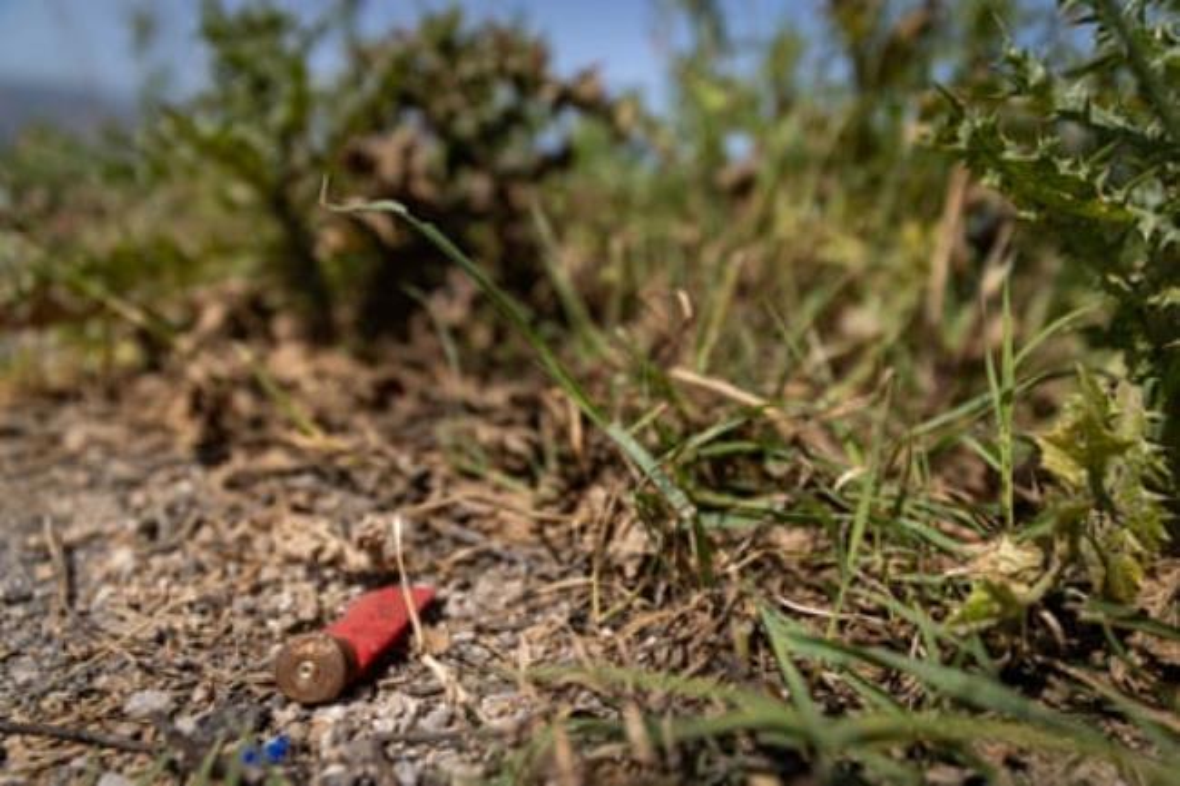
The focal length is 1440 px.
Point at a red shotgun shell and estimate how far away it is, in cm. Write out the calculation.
Location: (345, 645)
Edges: (282, 690), (427, 587)
Apparent size = √((427 - 282)² + (690 - 587)²) = 178 px
Physical size ≈ 5.6 cm
Depth = focal length × physical size / apparent size = 1440 × 5.6 / 178 = 45.3 cm
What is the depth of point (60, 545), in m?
0.568
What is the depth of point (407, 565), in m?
0.532
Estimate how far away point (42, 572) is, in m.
0.546
